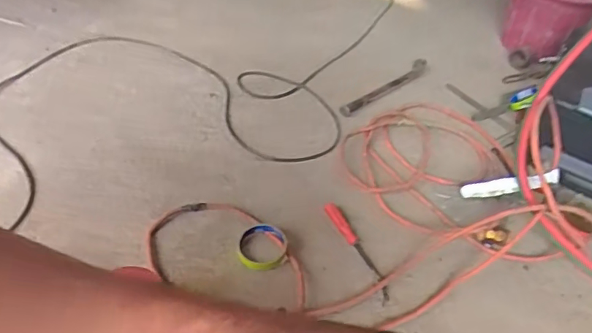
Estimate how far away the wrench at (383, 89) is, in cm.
129.9
